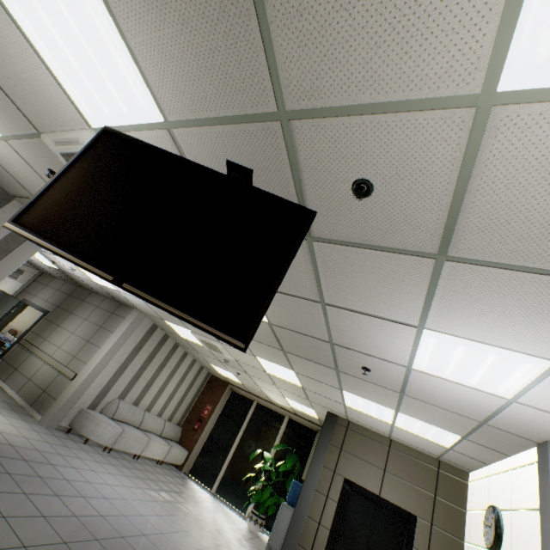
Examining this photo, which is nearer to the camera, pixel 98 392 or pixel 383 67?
pixel 383 67

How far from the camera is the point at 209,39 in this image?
1.50 m

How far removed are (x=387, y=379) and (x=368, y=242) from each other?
106 inches

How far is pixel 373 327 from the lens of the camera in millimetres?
3043

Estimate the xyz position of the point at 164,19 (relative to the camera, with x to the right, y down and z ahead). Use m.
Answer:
(-0.61, -1.42, 1.52)

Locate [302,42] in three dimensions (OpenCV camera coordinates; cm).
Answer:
(13, -112, 133)

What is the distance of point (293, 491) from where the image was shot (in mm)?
6656

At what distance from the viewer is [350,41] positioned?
1243mm

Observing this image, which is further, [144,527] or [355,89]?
[144,527]

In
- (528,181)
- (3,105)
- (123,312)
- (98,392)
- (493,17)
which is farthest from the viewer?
(123,312)

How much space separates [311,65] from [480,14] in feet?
2.26

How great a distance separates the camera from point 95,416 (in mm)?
6969

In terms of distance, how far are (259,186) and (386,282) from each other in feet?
4.39

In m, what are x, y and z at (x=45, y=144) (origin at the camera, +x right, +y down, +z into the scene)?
(-2.61, -1.49, 3.14)

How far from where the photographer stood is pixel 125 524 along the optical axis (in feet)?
13.7

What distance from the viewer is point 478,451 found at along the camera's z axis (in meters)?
4.58

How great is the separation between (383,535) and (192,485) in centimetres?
585

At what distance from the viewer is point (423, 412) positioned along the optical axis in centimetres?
434

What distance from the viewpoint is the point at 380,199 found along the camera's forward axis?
5.87 feet

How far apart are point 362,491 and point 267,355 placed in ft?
12.2

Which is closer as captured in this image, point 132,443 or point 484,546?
point 484,546

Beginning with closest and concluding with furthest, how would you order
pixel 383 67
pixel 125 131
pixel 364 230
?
pixel 383 67 → pixel 364 230 → pixel 125 131

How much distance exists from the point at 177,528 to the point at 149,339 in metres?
4.87
